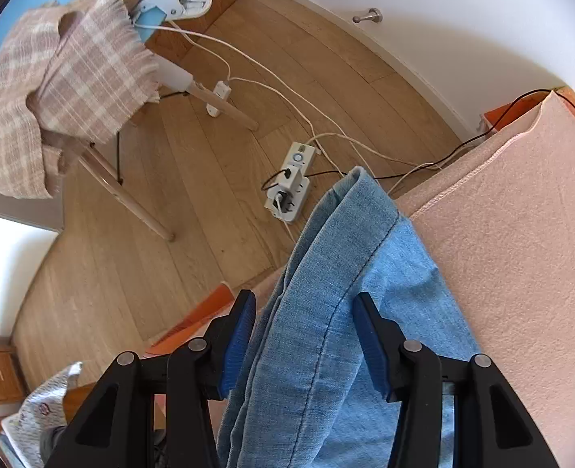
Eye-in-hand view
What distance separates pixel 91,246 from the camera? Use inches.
Its depth is about 28.0 inches.
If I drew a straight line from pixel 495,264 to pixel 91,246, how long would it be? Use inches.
Somewhere around 40.8 inches.
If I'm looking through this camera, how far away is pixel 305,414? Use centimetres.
9.6 centimetres.
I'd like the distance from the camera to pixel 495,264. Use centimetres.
Approximately 11.9 centimetres.
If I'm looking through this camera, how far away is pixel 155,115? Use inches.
Around 27.5 inches.
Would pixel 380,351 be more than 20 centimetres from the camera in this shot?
No
